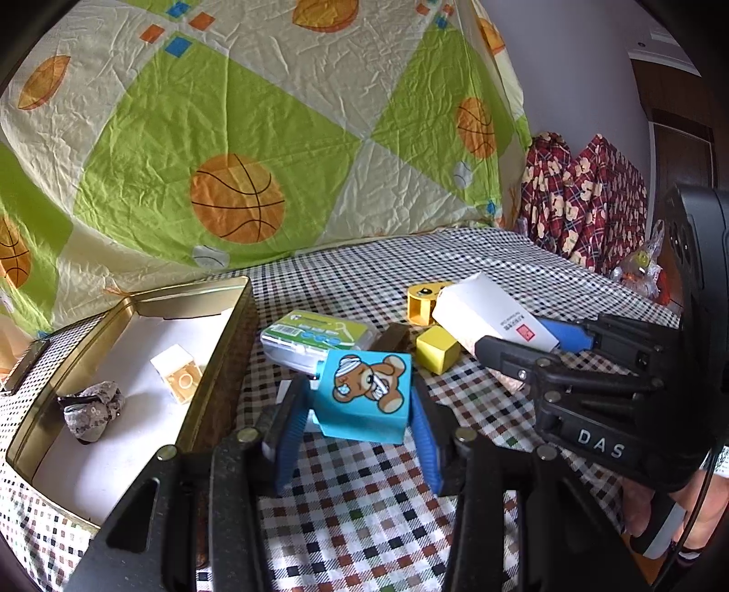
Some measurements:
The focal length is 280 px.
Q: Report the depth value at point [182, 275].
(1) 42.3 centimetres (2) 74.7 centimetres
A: (1)
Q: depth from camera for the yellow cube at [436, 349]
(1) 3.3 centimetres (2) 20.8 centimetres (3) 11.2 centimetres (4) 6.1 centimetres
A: (2)
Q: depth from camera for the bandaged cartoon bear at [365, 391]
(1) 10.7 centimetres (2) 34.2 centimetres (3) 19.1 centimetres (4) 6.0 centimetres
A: (1)
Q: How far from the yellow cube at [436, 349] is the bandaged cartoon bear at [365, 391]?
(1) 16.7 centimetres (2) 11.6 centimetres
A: (2)
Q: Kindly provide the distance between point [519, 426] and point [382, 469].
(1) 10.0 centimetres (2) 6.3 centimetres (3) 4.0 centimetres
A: (1)
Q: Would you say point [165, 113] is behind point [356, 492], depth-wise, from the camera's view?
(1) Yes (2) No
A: (1)
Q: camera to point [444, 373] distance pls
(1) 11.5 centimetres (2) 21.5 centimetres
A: (2)
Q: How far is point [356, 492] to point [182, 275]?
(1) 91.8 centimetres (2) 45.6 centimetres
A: (2)
